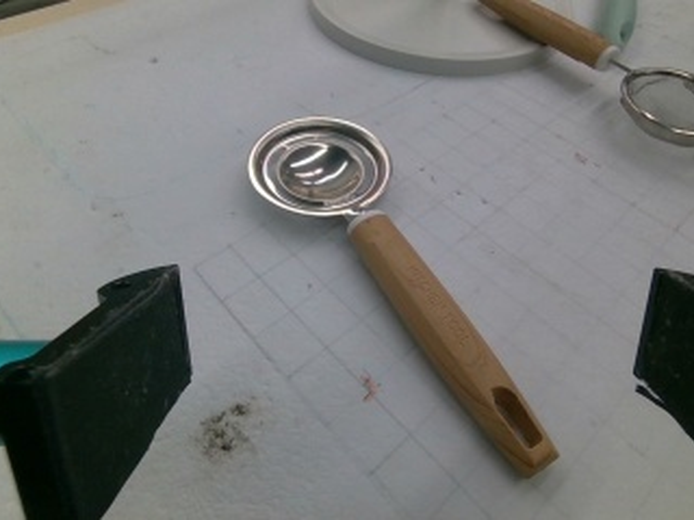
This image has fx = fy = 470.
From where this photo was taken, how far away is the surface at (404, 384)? Its depth is about 19 cm.
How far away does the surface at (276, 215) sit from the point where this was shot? Estimated at 24 cm.
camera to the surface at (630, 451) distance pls Roughly 17 cm from the viewpoint.
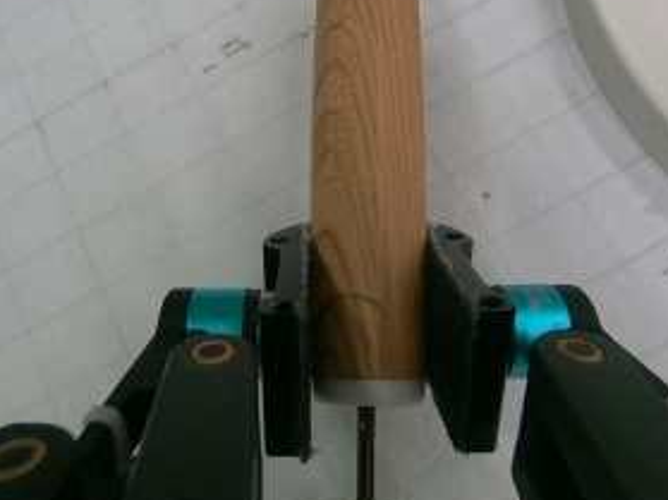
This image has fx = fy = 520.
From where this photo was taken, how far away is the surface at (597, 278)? Its depth is about 12 cm.
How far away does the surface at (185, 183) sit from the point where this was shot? Estimated at 14 cm.
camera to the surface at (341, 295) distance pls Roughly 8 cm from the viewpoint.
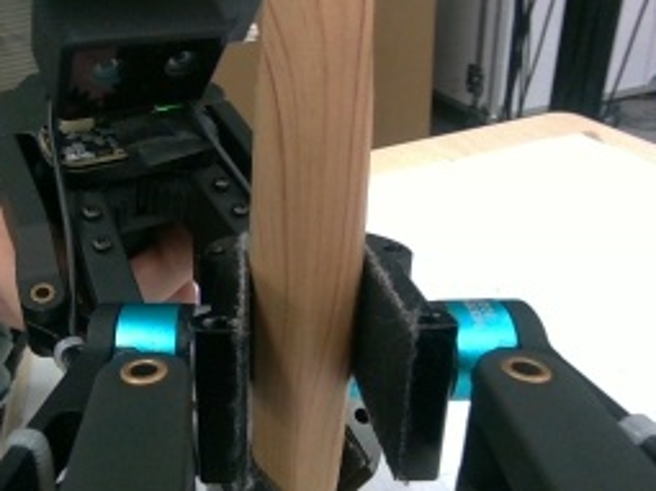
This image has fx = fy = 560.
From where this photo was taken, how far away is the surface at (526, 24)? Its depth is about 123 cm.
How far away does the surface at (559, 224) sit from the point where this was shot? Estimated at 44 cm.
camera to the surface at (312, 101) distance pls Roughly 8 cm from the viewpoint.
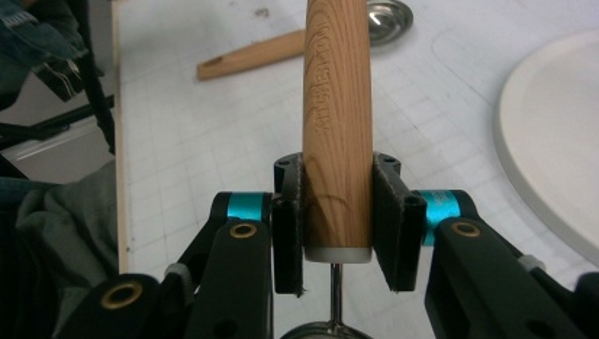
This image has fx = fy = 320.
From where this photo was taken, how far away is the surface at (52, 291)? Its depth is about 29 cm.
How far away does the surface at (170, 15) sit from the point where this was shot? Estimated at 39 cm.
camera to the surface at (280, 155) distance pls Roughly 23 cm from the viewpoint.
